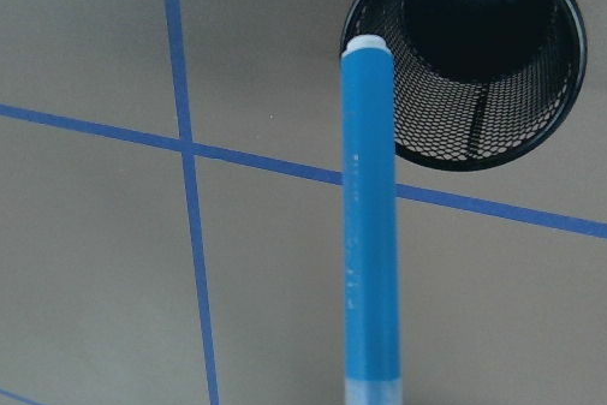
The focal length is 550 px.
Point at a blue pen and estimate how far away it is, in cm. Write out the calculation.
Position in the image: (372, 338)
Opposite edges: (344, 256), (395, 255)
Size in pixels = √((395 - 344)² + (256 - 255)²) = 51 px
True size ≈ 1.4 cm
Distance from the camera = focal length · true size / size in pixels = 550 · 1.4 / 51 = 15.1 cm
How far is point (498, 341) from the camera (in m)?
0.394
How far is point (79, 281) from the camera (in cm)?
51.8
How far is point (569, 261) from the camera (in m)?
0.345
